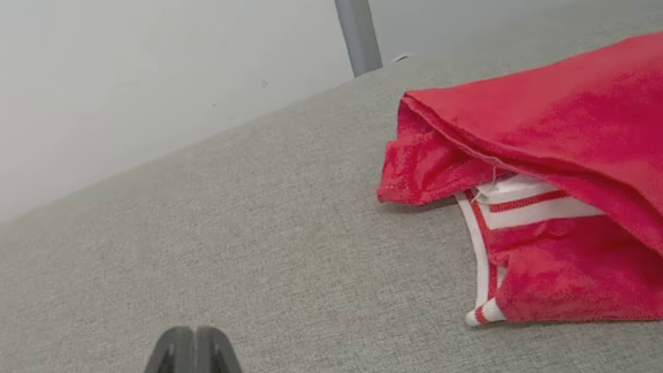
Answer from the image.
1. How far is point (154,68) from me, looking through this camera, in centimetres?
Maybe 63.6 centimetres.
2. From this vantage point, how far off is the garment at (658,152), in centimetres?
Around 24.7 centimetres.
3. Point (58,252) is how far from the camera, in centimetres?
Around 37.2 centimetres.
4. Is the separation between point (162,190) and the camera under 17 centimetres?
No.
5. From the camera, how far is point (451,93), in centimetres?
Approximately 32.9 centimetres.
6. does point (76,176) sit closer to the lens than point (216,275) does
No.
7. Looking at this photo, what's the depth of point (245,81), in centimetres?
67.2 centimetres from the camera.
